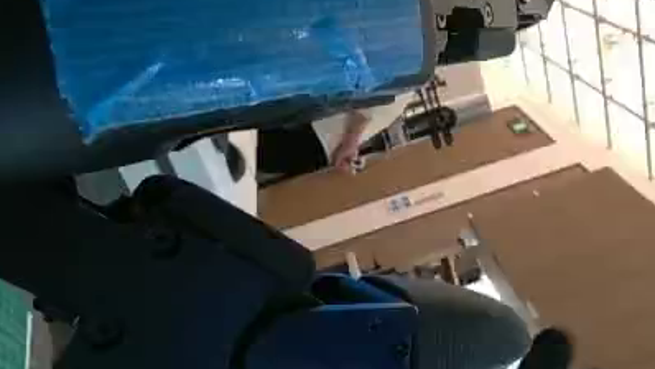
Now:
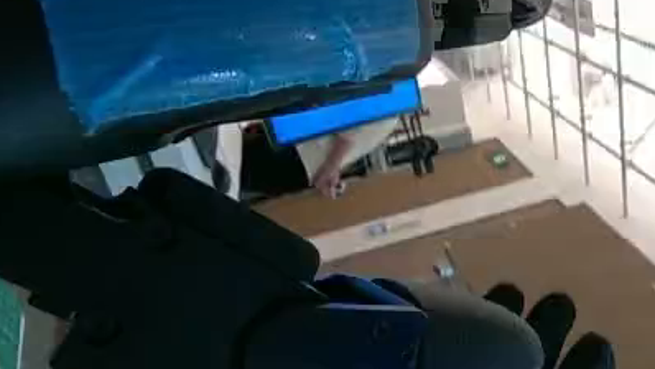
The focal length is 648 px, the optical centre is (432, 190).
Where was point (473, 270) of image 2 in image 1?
[497, 241]
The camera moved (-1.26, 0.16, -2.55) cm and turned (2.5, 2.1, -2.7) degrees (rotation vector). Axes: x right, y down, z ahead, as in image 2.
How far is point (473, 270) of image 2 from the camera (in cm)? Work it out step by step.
Same point in image 1: (497, 241)
Lens distortion: small
With the camera's turn undone = (497, 241) rotated by (-2.5, -2.1, 2.7) degrees = (470, 272)
Parallax in x = 470 - 473 = -3 px, too small to triangulate
Depth by eye ≈ 347.0 cm
